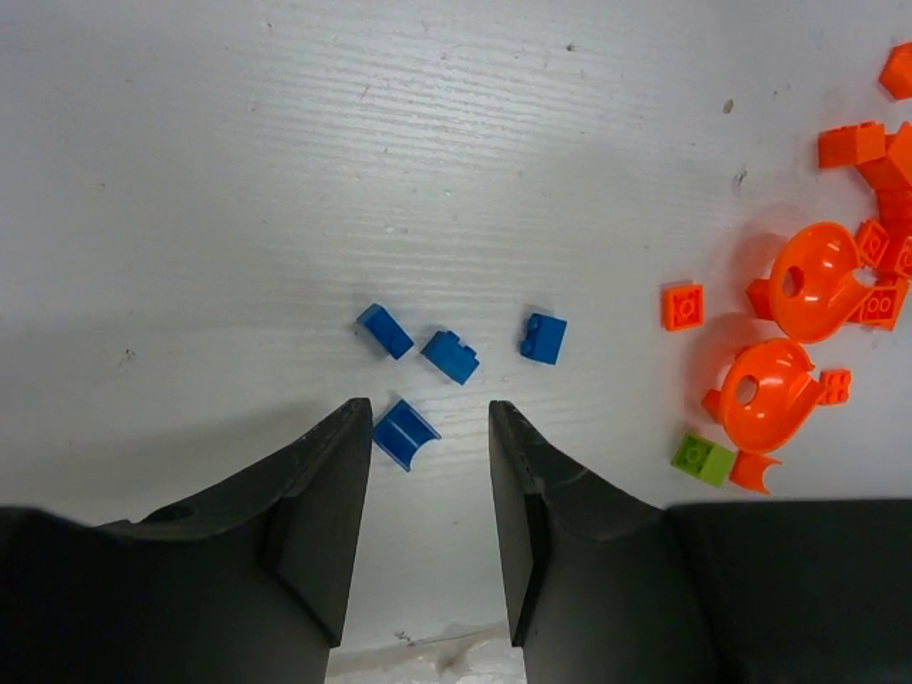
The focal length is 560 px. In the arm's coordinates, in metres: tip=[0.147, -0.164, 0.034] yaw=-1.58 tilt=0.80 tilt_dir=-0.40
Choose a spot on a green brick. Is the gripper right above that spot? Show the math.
Green brick: at (701, 459)
Going straight down, the gripper lands at: (403, 384)
Error right in the image ≈ 0.120 m
Error up in the image ≈ -0.041 m
Image right, in the arm's axes = (cos(yaw), sin(yaw)) = (cos(-1.58), sin(-1.58)) = (-0.009, -1.000)
Image up, in the arm's axes = (-sin(yaw), cos(yaw)) = (1.000, -0.009)
Move = error right * image right + error up * image up = 0.120 * (-0.009, -1.000) + (-0.041) * (1.000, -0.009) = (-0.042, -0.120) m
New position = tip + move = (0.147, -0.164) + (-0.042, -0.120) = (0.105, -0.284) m
Distance to move = sqrt((-0.042)^2 + (-0.120)^2) = 0.127 m
Lined up (within 0.02 m)? 0.127 >= 0.02, so no
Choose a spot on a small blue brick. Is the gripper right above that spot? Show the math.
Small blue brick: at (453, 356)
Going straight down, the gripper lands at: (403, 384)
Error right in the image ≈ 0.015 m
Error up in the image ≈ 0.008 m
Image right, in the arm's axes = (cos(yaw), sin(yaw)) = (cos(-1.58), sin(-1.58)) = (-0.009, -1.000)
Image up, in the arm's axes = (-sin(yaw), cos(yaw)) = (1.000, -0.009)
Move = error right * image right + error up * image up = 0.015 * (-0.009, -1.000) + 0.008 * (1.000, -0.009) = (0.008, -0.015) m
New position = tip + move = (0.147, -0.164) + (0.008, -0.015) = (0.155, -0.179) m
Distance to move = sqrt(0.008^2 + (-0.015)^2) = 0.017 m
Lined up (within 0.02 m)? 0.017 < 0.02, so yes
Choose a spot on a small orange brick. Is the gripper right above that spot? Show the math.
Small orange brick: at (681, 302)
Going straight down, the gripper lands at: (403, 384)
Error right in the image ≈ 0.108 m
Error up in the image ≈ 0.022 m
Image right, in the arm's axes = (cos(yaw), sin(yaw)) = (cos(-1.58), sin(-1.58)) = (-0.009, -1.000)
Image up, in the arm's axes = (-sin(yaw), cos(yaw)) = (1.000, -0.009)
Move = error right * image right + error up * image up = 0.108 * (-0.009, -1.000) + 0.022 * (1.000, -0.009) = (0.021, -0.108) m
New position = tip + move = (0.147, -0.164) + (0.021, -0.108) = (0.168, -0.272) m
Distance to move = sqrt(0.021^2 + (-0.108)^2) = 0.110 m
Lined up (within 0.02 m)? 0.110 >= 0.02, so no
